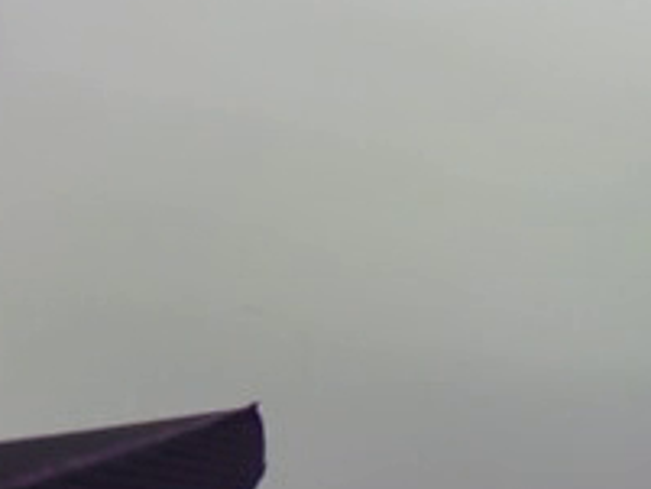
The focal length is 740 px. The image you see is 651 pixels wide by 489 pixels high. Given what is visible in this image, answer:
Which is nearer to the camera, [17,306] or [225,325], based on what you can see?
[225,325]

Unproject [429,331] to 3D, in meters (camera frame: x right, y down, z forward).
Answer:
(0.027, 0.023, 0.189)

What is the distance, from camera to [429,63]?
0.229 metres

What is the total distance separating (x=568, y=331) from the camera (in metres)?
0.179

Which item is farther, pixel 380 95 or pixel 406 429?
pixel 380 95

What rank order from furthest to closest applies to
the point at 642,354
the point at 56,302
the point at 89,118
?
the point at 89,118, the point at 56,302, the point at 642,354

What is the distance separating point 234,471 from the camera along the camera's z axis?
10.6 cm

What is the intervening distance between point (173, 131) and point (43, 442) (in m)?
0.176

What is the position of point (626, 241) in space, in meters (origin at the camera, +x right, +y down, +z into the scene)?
(0.080, -0.001, 0.185)

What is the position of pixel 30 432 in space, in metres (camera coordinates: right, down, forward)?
(-0.092, 0.056, 0.208)

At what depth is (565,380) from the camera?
174 millimetres

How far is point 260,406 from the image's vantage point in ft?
0.632

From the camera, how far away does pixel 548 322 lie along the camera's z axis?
7.15 inches

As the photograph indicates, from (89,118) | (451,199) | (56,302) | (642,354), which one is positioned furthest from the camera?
(89,118)

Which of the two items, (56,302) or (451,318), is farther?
(56,302)

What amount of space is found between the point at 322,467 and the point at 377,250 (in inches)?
2.41

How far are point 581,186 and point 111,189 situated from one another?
150 millimetres

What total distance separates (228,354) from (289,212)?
4.5 centimetres

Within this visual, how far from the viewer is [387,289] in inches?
7.78

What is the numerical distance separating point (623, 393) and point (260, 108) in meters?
0.143

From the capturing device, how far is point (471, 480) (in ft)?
0.556

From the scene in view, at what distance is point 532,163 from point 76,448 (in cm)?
16.0

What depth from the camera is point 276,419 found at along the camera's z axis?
19.0 cm
